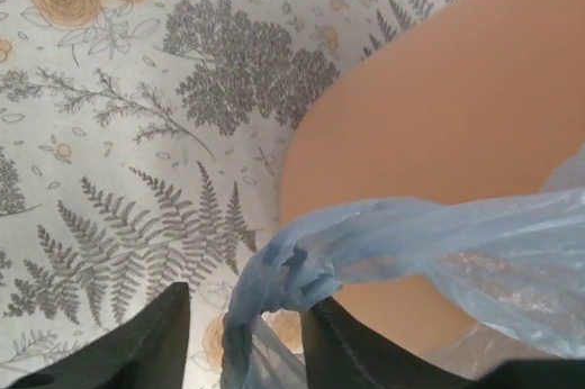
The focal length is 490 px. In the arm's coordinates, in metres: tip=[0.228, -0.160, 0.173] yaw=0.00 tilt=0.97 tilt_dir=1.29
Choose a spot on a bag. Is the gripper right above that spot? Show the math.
Bag: at (584, 265)
Spot straight below the gripper: (247, 287)
Gap right in the picture ≈ 0.054 m
Gap up in the picture ≈ 0.009 m
Picture right, in the arm's axes = (cos(yaw), sin(yaw)) = (cos(0.00), sin(0.00)) = (1.000, 0.000)
Picture up, in the arm's axes = (-sin(yaw), cos(yaw)) = (0.000, 1.000)
Move = gap right * picture right + gap up * picture up = 0.054 * (1.000, 0.000) + 0.009 * (0.000, 1.000) = (0.054, 0.009) m
Goal = tip + move = (0.228, -0.160) + (0.054, 0.009) = (0.282, -0.151) m
Length of the move = sqrt(0.054^2 + 0.009^2) = 0.055 m
Lined up (within 0.02 m)? 0.055 >= 0.02, so no
